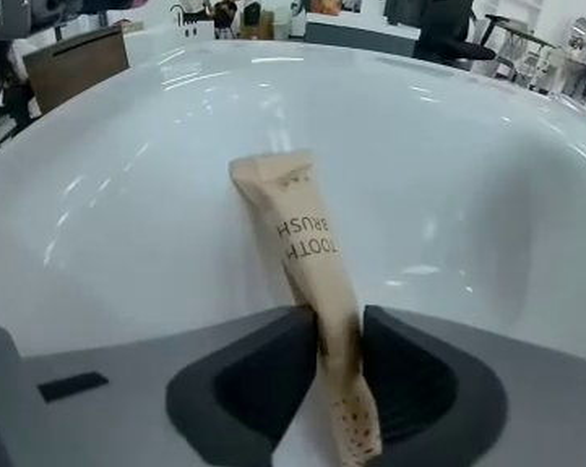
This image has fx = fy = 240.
point (x=430, y=51) depth from viewpoint (feet) ... 4.4
point (x=466, y=31) distance to camera (feet) ... 4.1
Euclidean distance point (x=466, y=31) to point (x=430, y=51) (feet) ... 1.5
camera range to point (x=466, y=12) (feet) ... 3.8
point (x=549, y=81) depth value (feet) ... 6.3
point (x=562, y=75) depth estimate (feet) ... 5.7
